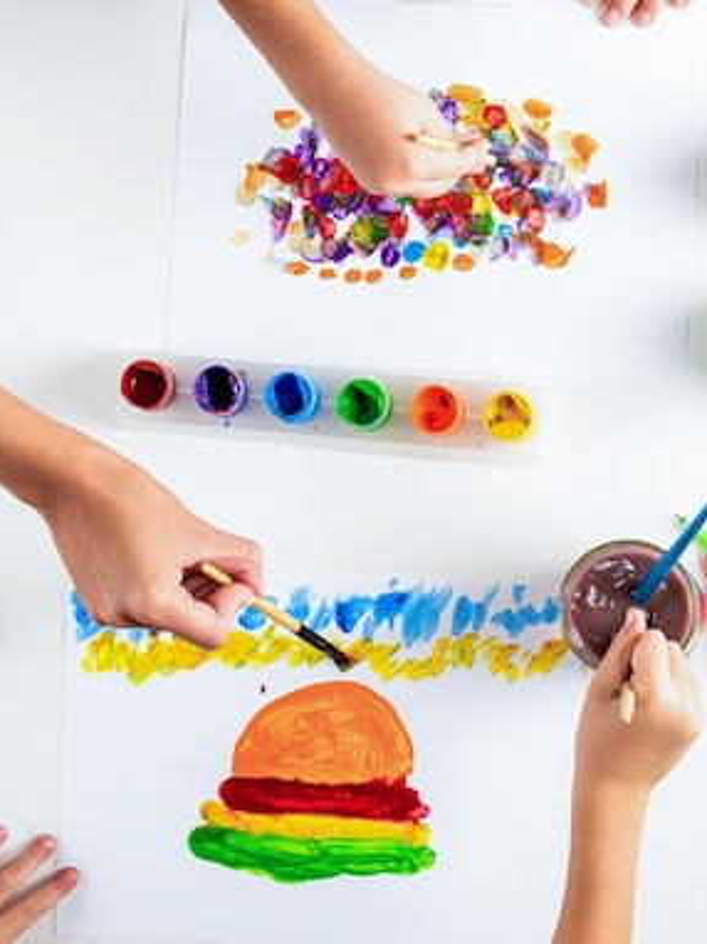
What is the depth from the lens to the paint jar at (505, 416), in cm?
105.2
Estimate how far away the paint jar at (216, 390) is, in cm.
107.0
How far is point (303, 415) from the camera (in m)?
1.07
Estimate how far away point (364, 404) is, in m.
1.06
